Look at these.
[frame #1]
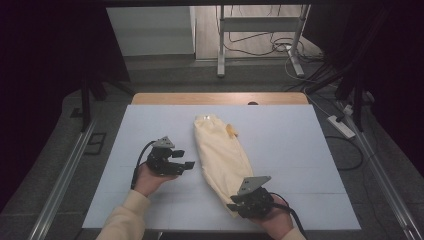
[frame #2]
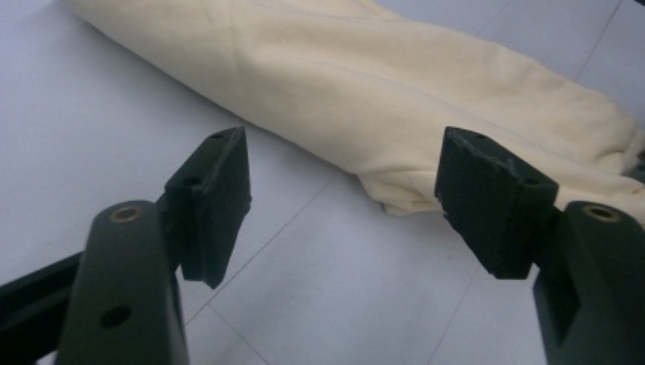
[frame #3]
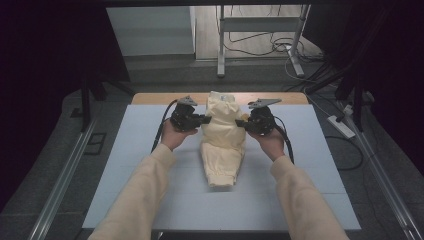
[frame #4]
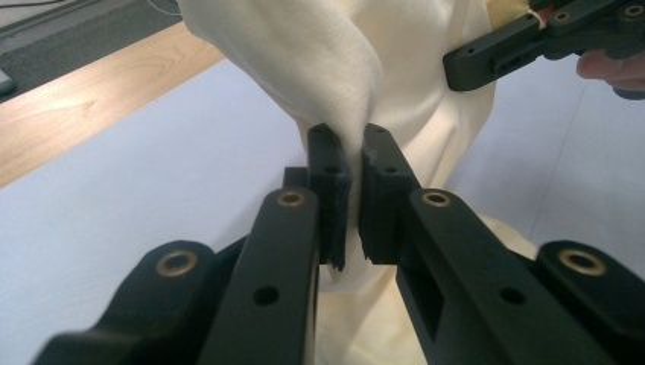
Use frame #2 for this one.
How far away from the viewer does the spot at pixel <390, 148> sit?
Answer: 165 mm
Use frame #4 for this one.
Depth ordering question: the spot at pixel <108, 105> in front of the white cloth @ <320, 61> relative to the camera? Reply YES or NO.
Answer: NO
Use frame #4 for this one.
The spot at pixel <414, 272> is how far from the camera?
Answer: 82 mm
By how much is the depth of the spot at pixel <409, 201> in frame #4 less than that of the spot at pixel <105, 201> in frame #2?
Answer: 76 mm
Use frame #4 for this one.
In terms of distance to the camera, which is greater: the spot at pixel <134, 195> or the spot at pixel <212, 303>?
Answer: The spot at pixel <134, 195>
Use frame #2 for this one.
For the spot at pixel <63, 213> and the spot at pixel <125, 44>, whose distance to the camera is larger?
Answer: The spot at pixel <125, 44>
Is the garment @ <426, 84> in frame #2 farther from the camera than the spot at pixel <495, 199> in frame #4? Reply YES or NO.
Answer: NO
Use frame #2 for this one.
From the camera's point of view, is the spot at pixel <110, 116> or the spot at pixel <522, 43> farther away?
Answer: The spot at pixel <522, 43>
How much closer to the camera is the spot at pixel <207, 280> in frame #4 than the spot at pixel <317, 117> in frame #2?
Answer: 105 mm
